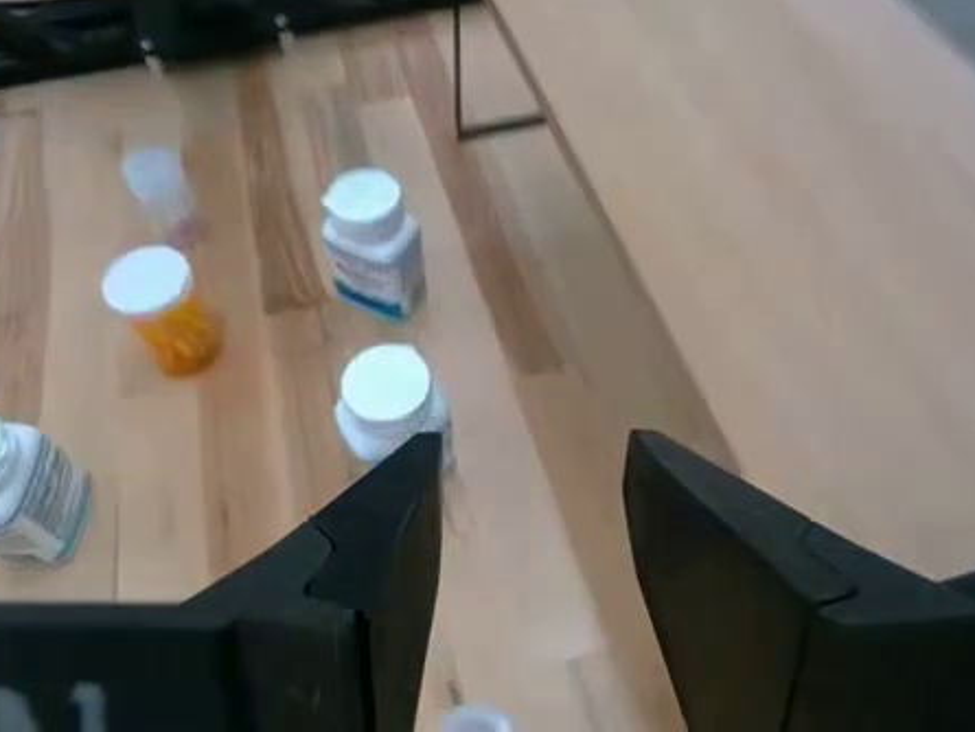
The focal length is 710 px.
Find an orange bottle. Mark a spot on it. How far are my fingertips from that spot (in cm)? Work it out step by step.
Where the fingertips would meet: at (537, 465), depth ≈ 10.9 cm
Orange bottle: at (145, 286), depth ≈ 36.5 cm
Ahead = object depth - fingertip depth = 36.5 - 10.9 = 25.6 cm
Right of the fingertips ≈ -17.7 cm
Down from the fingertips ≈ -4.9 cm
Distance = √(ahead² + right² + down²) = √(25.6² + (-17.7)² + (-4.9)²) = 31.5 cm
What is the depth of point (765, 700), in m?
0.065
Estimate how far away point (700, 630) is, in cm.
7.9
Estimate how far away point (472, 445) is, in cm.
38.3
